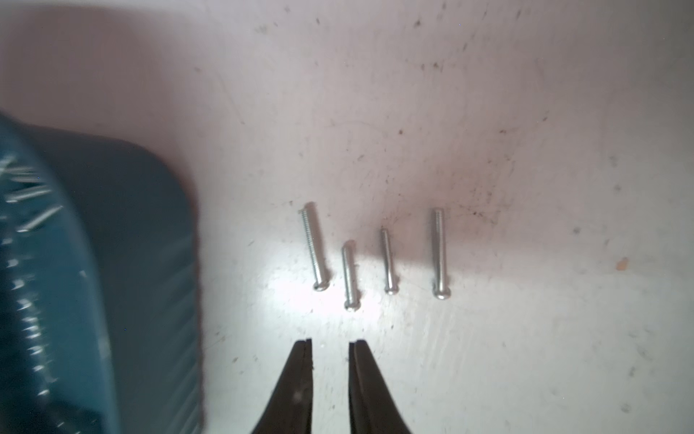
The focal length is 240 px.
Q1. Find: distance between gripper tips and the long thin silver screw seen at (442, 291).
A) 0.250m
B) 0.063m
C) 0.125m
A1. B

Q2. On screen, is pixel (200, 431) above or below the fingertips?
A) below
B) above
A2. A

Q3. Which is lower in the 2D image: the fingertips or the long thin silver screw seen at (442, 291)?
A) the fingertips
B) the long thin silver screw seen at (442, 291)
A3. A

